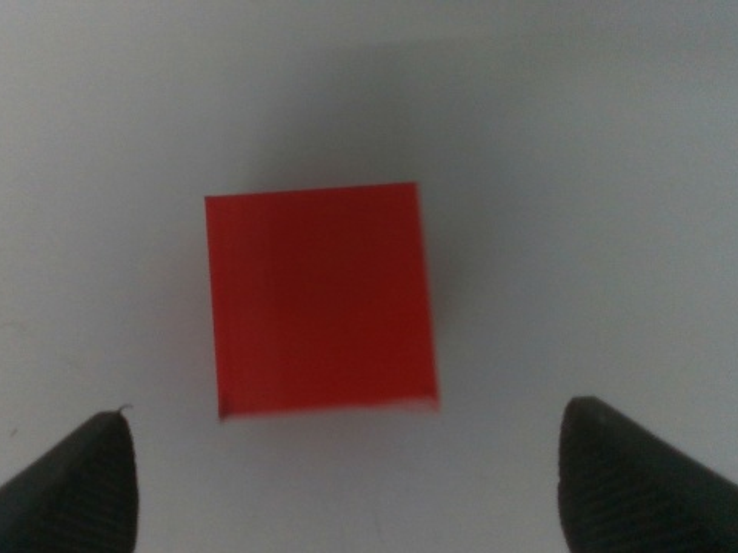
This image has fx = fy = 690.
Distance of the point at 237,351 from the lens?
Around 165 mm.

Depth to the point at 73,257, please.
Approximately 203 mm.

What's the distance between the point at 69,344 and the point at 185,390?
Somewhere around 36 mm.

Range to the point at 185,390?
Around 203 mm.

